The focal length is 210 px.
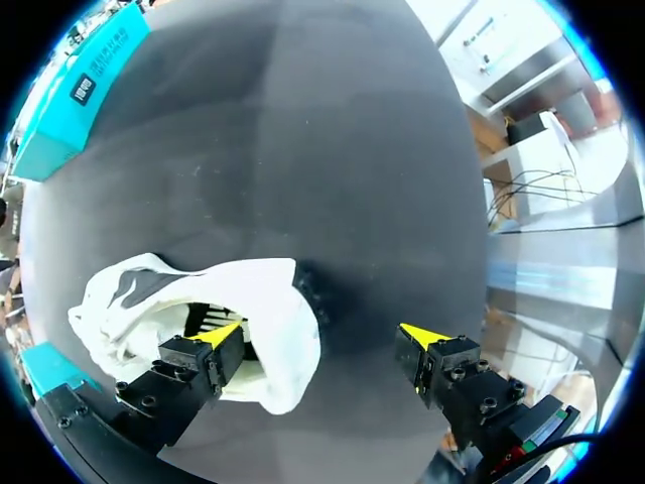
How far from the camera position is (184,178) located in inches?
7.28

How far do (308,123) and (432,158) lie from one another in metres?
0.151

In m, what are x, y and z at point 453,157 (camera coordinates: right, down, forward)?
(0.170, -0.115, 0.220)

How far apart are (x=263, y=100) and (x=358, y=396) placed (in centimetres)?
35.9

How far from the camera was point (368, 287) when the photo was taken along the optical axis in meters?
0.205

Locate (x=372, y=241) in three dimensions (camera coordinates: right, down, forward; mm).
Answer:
(50, -5, 206)

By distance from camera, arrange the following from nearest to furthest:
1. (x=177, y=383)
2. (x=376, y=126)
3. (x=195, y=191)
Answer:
1. (x=177, y=383)
2. (x=195, y=191)
3. (x=376, y=126)

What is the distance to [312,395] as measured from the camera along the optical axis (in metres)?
0.197

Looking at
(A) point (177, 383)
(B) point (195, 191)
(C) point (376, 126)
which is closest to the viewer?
(A) point (177, 383)

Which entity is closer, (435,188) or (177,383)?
(177,383)

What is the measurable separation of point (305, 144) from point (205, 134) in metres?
0.116

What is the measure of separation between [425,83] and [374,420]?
0.481 meters

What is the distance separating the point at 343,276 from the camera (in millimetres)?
202

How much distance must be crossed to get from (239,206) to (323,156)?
9.6cm

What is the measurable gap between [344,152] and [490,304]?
2.178 feet

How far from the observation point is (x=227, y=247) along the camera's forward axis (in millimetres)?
190

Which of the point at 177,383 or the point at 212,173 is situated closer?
the point at 177,383

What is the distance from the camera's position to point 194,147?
186mm

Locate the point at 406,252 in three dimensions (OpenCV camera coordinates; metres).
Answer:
(0.089, 0.006, 0.210)

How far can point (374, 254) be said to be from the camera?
20.6 centimetres

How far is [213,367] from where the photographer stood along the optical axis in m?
0.065

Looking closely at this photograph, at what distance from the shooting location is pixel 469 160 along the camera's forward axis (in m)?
0.223

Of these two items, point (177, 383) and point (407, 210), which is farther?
point (407, 210)
